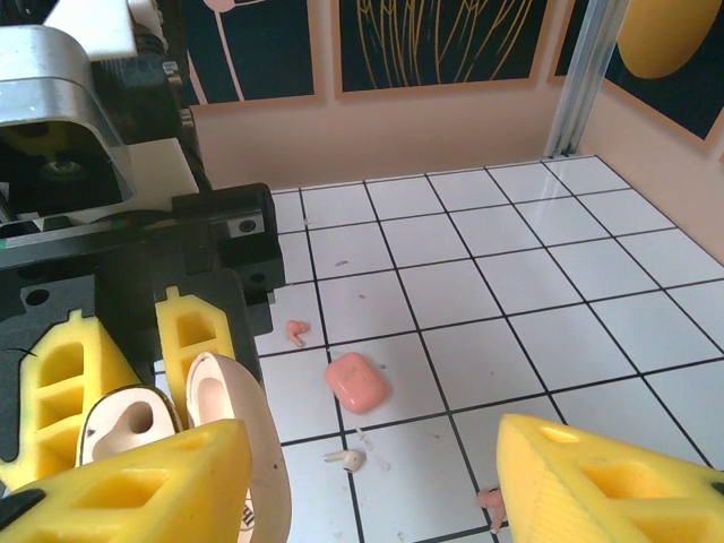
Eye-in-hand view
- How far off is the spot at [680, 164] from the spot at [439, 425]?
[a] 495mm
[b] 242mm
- a
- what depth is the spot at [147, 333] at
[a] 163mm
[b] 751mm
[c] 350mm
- a
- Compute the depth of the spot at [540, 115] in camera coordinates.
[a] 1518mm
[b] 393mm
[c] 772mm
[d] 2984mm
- c
